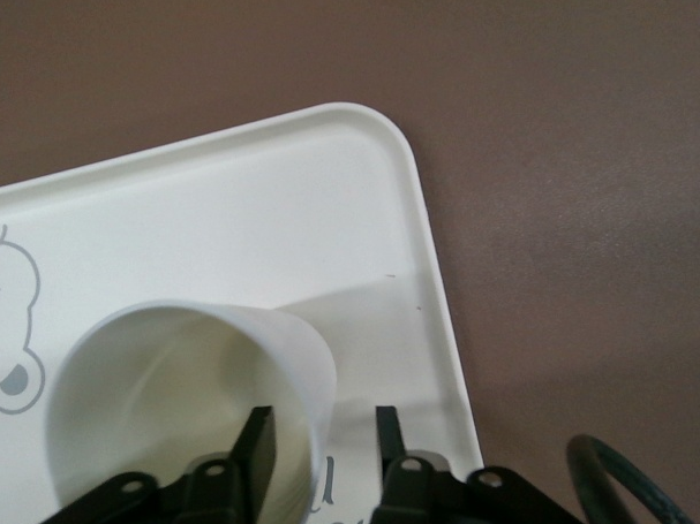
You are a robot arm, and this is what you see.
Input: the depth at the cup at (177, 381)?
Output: Around 6.8 inches.
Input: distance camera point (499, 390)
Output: Around 7.5 inches.
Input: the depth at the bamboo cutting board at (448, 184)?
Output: Bamboo cutting board not found.
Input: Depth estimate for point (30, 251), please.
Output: Around 8.4 inches.
